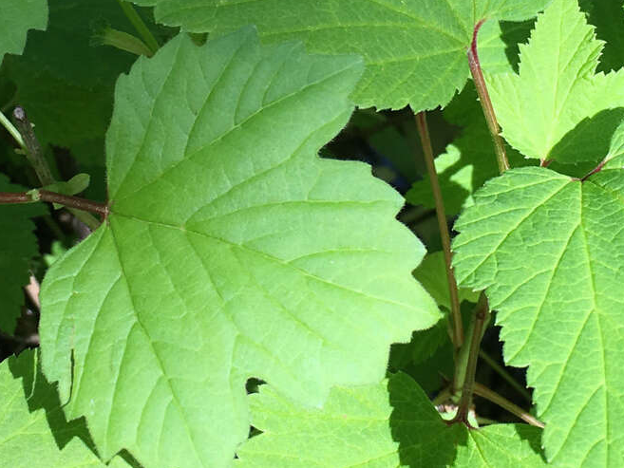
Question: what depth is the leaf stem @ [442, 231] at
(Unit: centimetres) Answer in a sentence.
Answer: The estimated depth of the leaf stem @ [442, 231] from the camera is 26 centimetres.

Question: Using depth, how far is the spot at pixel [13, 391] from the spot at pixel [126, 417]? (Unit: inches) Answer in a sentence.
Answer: A straight line from the spot at pixel [13, 391] to the spot at pixel [126, 417] would be 2 inches long.

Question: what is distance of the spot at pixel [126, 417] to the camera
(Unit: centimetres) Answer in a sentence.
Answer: The distance between the lens and the spot at pixel [126, 417] is 21 centimetres.

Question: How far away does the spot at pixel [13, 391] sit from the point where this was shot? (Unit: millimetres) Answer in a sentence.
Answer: The z-distance from the camera to the spot at pixel [13, 391] is 253 millimetres.

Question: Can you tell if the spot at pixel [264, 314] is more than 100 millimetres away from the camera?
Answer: yes

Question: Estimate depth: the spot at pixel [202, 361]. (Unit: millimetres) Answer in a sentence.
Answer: The spot at pixel [202, 361] has a depth from the camera of 208 millimetres.

